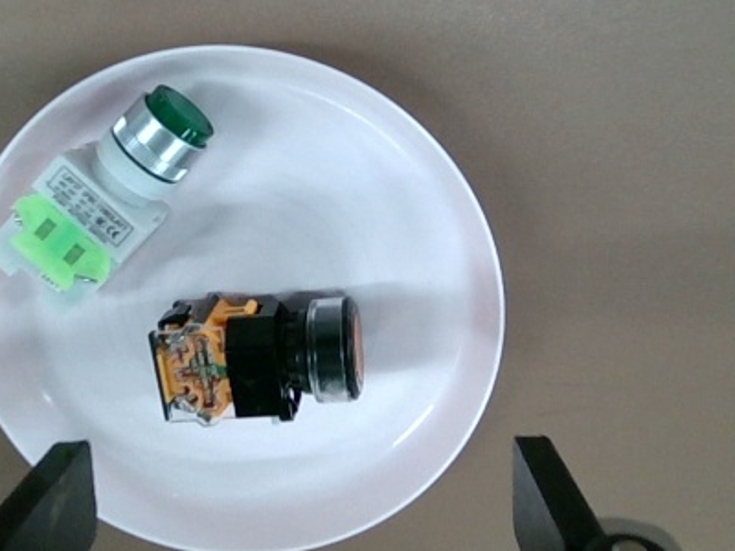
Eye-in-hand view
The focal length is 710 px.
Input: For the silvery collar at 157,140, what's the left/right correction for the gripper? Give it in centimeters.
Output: left by 4.8
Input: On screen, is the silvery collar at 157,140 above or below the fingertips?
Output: above
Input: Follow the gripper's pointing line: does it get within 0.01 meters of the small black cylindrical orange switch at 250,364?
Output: no
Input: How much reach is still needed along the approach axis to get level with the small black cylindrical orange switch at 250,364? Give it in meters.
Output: 0.067
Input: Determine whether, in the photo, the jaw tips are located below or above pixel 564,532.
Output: above
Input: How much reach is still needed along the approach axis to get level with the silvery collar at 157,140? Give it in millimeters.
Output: 65
